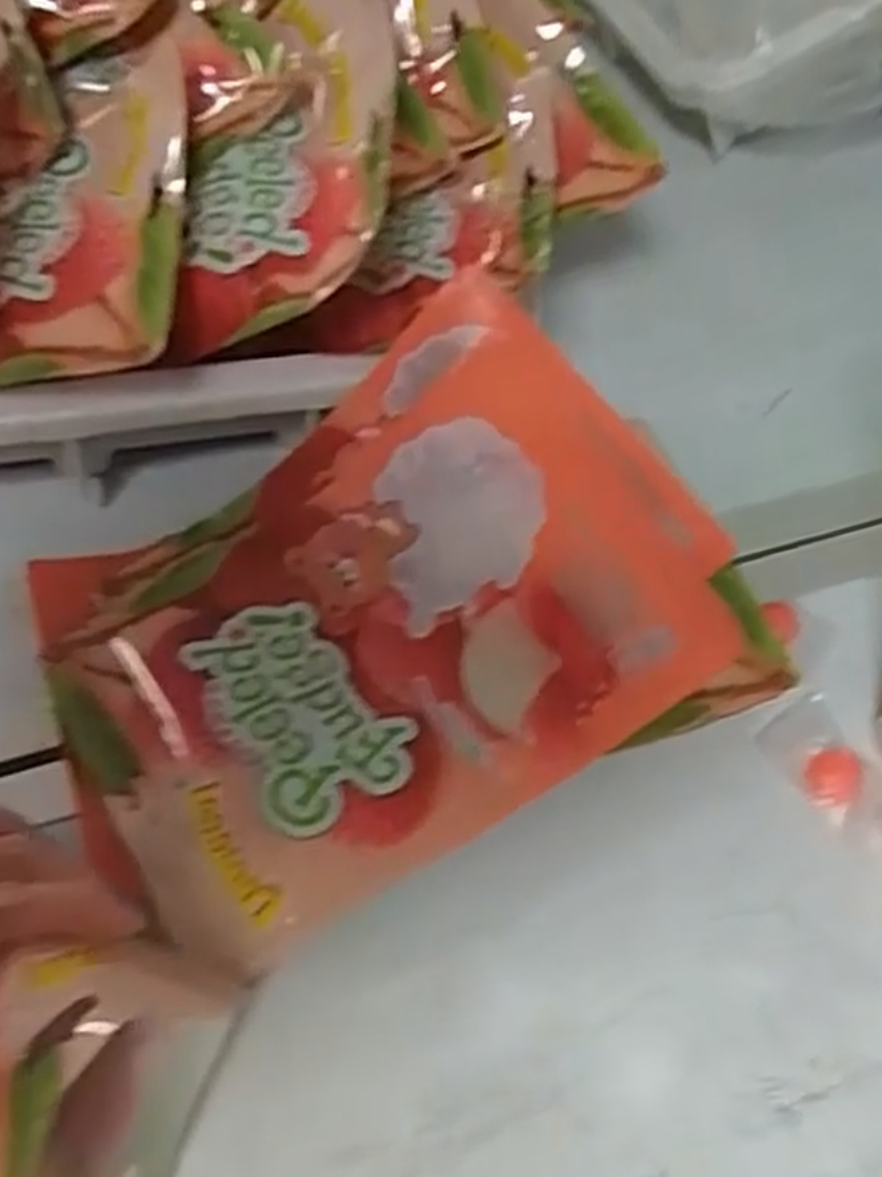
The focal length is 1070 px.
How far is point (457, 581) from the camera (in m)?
0.360
